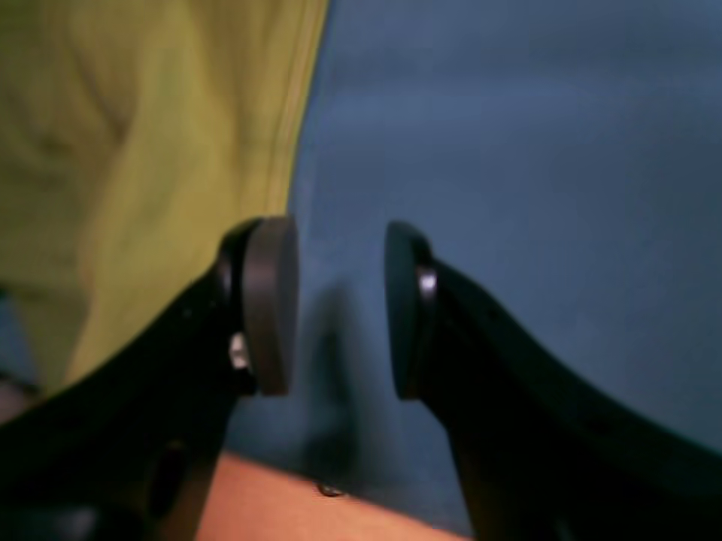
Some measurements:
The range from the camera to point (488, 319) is 7.7 centimetres.
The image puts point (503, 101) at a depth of 13.8 centimetres.
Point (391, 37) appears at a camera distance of 15.0 centimetres.
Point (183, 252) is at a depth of 18.0 centimetres.
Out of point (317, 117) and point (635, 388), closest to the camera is point (635, 388).
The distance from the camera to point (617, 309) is 12.9 centimetres.
